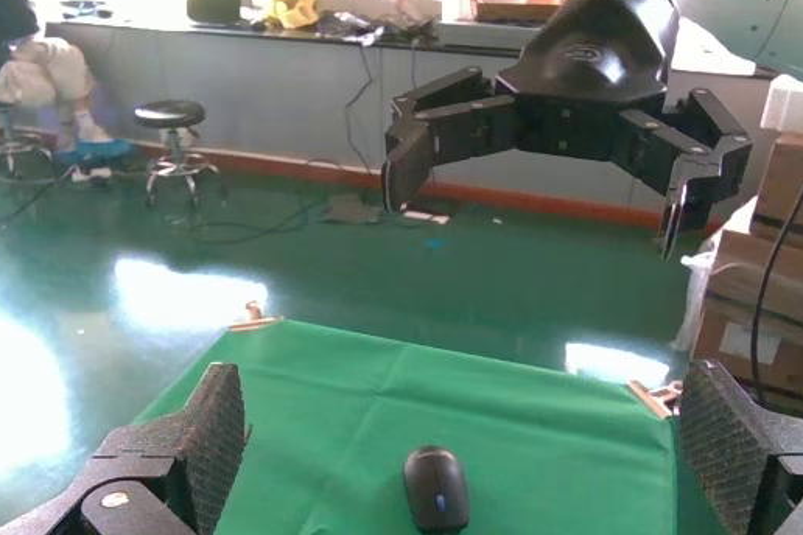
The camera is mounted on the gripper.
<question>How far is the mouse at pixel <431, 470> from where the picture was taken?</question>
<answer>68.8 centimetres</answer>
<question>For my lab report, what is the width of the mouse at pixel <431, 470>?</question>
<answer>6.0 centimetres</answer>
